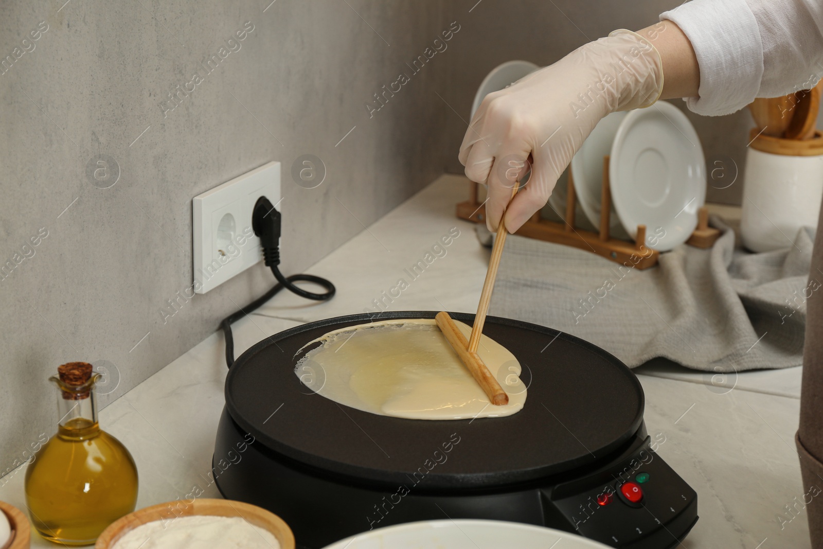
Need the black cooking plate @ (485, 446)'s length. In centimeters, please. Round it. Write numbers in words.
thirty centimetres
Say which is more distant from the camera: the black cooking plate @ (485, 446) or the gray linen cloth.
the gray linen cloth
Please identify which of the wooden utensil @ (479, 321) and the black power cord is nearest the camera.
the wooden utensil
